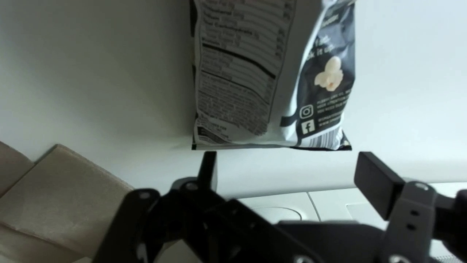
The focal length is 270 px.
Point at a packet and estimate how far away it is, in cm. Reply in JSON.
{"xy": [240, 73], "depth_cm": 15.2}
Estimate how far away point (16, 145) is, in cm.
20.0
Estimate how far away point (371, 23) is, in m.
0.188
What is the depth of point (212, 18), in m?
0.140
